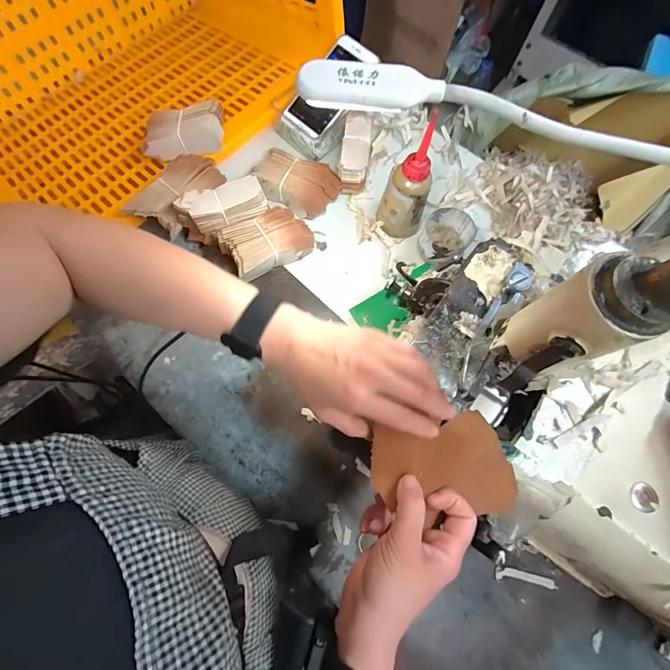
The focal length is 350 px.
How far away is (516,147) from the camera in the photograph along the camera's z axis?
103.5cm

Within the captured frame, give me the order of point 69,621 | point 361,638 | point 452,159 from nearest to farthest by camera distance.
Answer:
point 69,621 < point 361,638 < point 452,159

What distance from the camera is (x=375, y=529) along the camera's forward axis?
0.934 feet

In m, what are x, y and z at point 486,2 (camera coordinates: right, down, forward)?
(0.581, -1.270, 1.350)

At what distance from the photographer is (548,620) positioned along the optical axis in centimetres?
39.4

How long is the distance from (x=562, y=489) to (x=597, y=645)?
230 mm

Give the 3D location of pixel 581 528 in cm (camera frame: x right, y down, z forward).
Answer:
(22.1, 17.4, 31.7)

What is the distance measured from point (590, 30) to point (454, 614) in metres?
1.707

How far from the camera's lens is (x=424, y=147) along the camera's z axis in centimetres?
41.0

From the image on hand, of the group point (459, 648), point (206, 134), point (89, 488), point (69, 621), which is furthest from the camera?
point (206, 134)

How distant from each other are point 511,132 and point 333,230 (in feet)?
2.666

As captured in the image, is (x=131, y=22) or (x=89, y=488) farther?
(x=131, y=22)

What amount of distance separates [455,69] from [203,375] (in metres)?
1.632

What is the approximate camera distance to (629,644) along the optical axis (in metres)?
0.384

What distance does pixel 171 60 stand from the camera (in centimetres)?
63.4

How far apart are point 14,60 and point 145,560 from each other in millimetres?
810

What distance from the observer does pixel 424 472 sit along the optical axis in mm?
301

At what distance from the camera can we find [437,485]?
0.982ft

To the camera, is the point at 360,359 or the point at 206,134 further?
the point at 206,134

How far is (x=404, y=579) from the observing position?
25.0 cm

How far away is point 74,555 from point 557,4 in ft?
6.047

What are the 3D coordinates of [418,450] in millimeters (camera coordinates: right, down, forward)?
(72, 100, 306)

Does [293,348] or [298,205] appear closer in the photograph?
[293,348]
